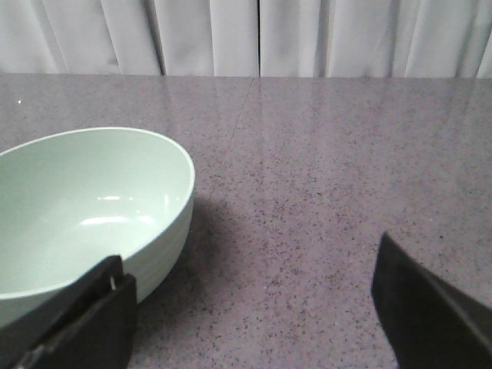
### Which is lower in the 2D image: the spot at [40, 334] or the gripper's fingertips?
The spot at [40, 334].

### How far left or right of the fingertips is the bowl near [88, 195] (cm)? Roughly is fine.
16cm left.

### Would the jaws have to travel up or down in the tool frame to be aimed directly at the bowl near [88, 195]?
Down.

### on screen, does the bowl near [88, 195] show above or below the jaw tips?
Above.

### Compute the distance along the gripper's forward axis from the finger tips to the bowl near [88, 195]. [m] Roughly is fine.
Approx. 0.25m.

